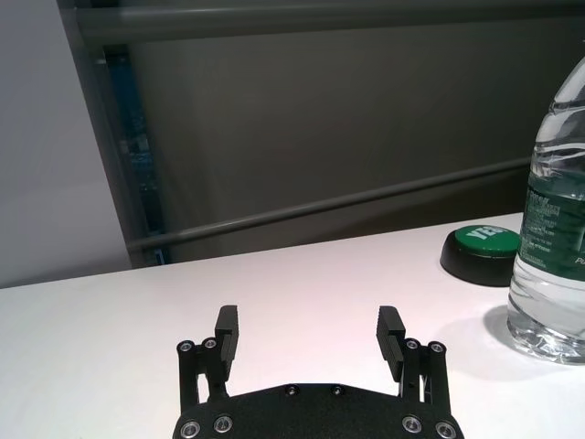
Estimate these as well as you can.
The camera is 20.9 cm above the table.
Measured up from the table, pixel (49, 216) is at 8.0 cm.
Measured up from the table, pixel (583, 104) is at 18.2 cm.
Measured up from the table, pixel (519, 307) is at 3.7 cm.
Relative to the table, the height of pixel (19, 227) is 7.1 cm.
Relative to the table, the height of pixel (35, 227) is 6.8 cm.
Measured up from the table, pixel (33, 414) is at 0.0 cm.
